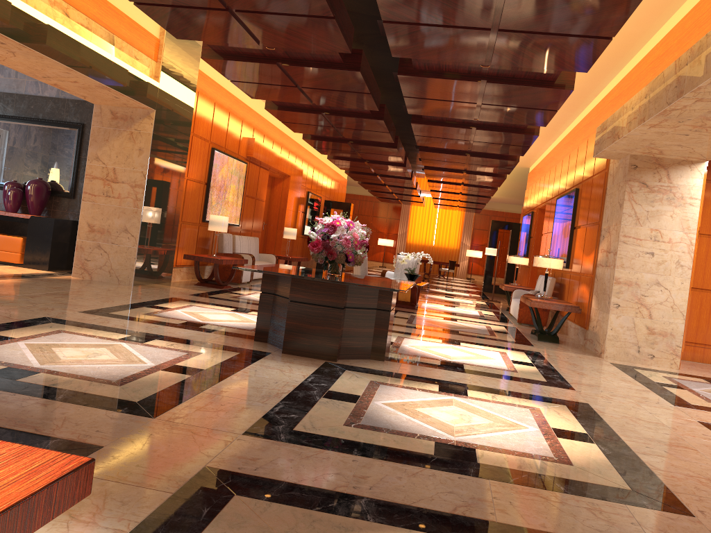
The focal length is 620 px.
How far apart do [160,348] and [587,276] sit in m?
6.87

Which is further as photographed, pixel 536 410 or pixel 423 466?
pixel 536 410

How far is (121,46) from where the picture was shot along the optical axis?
853cm

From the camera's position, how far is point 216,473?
9.00 ft

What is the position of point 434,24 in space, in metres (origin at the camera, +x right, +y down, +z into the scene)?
(0.76, -2.11, 5.97)

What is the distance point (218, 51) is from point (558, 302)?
610cm

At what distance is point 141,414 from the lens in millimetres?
3422

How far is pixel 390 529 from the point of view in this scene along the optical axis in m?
2.42

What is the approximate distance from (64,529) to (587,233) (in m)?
9.18

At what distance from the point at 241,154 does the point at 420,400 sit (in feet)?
32.9

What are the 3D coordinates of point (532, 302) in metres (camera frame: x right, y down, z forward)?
(2.58, 0.88, 8.99)

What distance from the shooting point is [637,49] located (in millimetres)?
8299

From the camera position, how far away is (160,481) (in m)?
2.59

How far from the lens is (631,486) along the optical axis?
3.28 meters

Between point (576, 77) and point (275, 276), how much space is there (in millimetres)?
6425

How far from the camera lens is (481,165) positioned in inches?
567

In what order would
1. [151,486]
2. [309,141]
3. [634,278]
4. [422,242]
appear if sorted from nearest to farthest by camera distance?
[151,486] < [634,278] < [309,141] < [422,242]

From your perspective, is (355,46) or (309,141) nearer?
(355,46)

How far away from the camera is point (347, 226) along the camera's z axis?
6260mm

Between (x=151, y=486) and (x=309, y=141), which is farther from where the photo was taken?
(x=309, y=141)

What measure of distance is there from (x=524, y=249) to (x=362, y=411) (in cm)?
1412

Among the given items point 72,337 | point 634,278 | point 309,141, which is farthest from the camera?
point 309,141

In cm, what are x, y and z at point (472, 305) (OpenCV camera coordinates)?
(273, 149, 1437)
